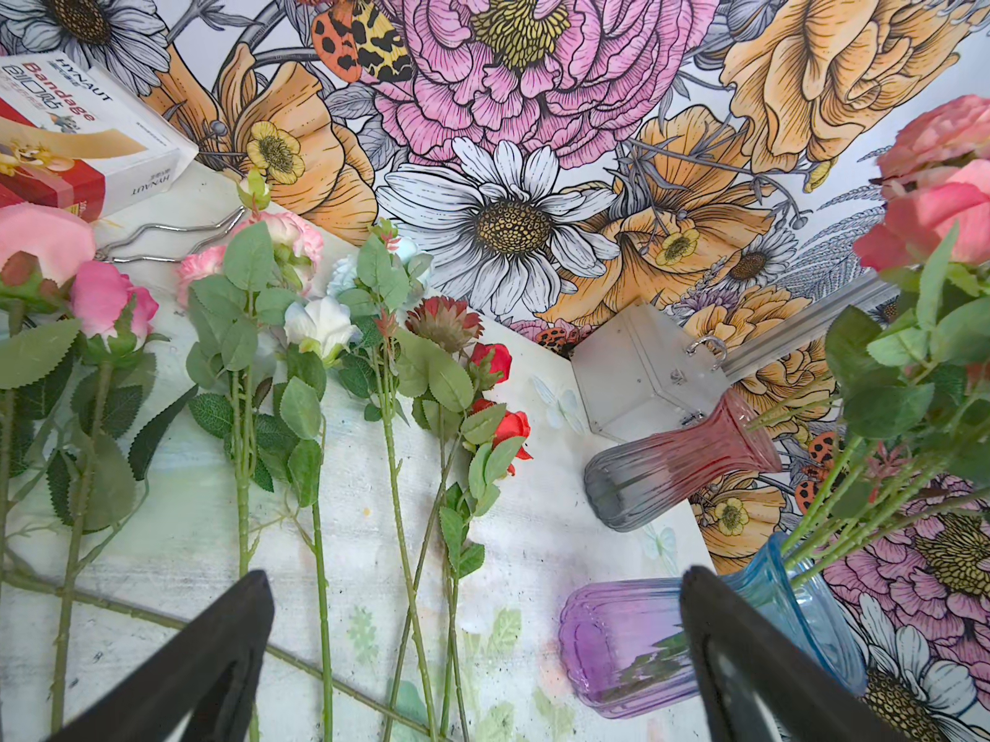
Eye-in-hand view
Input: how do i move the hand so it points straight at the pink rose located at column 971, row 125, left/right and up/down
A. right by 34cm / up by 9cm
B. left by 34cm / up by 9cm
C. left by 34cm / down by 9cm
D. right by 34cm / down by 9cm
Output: A
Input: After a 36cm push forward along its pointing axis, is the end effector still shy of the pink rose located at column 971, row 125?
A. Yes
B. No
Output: B
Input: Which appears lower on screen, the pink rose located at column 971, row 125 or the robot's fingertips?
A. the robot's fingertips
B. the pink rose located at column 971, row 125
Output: A
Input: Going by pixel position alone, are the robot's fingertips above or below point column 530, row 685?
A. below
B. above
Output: B
